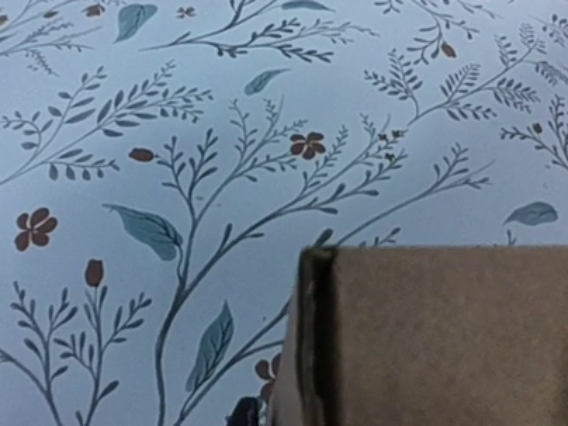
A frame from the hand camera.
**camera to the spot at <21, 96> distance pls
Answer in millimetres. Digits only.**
183

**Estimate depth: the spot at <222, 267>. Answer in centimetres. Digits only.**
15.0

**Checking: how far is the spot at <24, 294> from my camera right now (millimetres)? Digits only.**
138

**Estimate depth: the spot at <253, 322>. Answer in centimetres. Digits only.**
14.2

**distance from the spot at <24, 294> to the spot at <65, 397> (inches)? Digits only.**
1.4

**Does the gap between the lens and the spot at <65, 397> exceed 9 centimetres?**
yes

